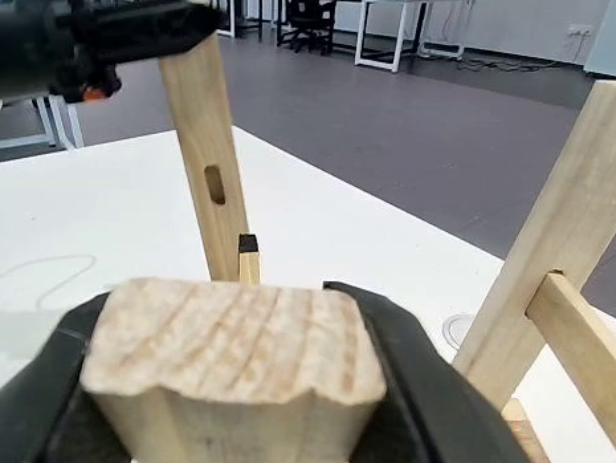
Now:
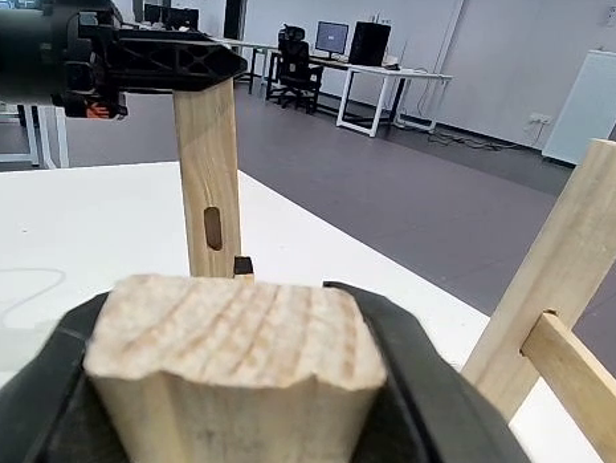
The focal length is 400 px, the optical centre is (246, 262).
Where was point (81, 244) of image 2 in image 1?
[99, 227]
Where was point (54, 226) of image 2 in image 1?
[73, 211]
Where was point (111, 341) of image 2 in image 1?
on the gripper
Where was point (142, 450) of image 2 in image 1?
on the gripper
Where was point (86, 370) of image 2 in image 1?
on the gripper
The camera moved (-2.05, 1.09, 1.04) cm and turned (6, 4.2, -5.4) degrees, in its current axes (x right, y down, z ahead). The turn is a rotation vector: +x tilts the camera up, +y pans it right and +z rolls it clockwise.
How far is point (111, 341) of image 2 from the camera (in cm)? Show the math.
Same point in image 1: it moves with the camera, so can't triangulate
Depth ≈ 6.7 cm
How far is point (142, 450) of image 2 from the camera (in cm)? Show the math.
Same point in image 1: it moves with the camera, so can't triangulate
Depth ≈ 7.2 cm
